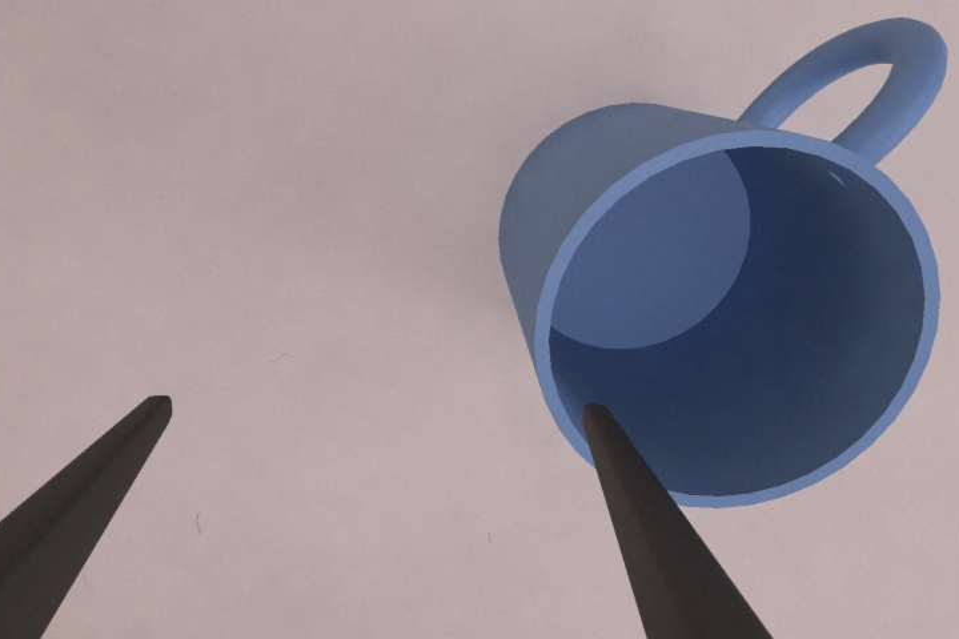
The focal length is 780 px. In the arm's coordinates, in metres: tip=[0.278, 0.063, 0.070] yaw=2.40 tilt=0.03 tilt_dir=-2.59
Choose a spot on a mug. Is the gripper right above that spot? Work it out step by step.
Mug: pixel (733, 276)
Going straight down, the gripper lands at: (404, 241)
Error right in the picture ≈ 0.104 m
Error up in the picture ≈ -0.009 m
Picture right, in the arm's axes = (cos(yaw), sin(yaw)) = (cos(2.40), sin(2.40)) = (-0.737, 0.675)
Picture up, in the arm's axes = (-sin(yaw), cos(yaw)) = (-0.675, -0.737)
Move = error right × picture right + error up × picture up = 0.104 × (-0.737, 0.675) + (-0.009) × (-0.675, -0.737) = (-0.071, 0.077) m
New position = tip + move = (0.278, 0.063) + (-0.071, 0.077) = (0.207, 0.140) m
Length of the move = √((-0.071)² + 0.077²) = 0.105 m
Lined up (within 0.02 m)? 0.105 ≥ 0.02, so no
